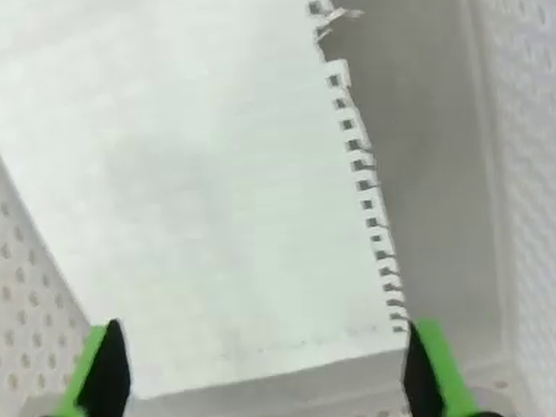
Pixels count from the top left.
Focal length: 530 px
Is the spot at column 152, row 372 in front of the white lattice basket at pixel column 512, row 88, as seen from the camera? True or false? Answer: false
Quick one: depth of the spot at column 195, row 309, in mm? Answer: ~229 mm
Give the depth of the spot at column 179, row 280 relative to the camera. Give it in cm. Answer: ~22.0 cm
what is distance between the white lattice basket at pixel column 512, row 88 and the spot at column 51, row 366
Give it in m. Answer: ~0.203 m
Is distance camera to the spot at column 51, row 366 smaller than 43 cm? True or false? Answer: true
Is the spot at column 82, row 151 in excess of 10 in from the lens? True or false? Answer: false
